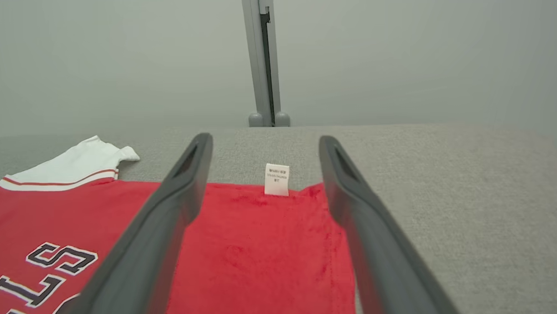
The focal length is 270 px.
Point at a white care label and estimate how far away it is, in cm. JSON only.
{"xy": [276, 171], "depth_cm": 26.5}
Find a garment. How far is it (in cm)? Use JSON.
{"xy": [263, 277], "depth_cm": 20.4}
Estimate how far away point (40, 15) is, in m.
0.649
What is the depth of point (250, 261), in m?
0.216
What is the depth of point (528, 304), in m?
0.172
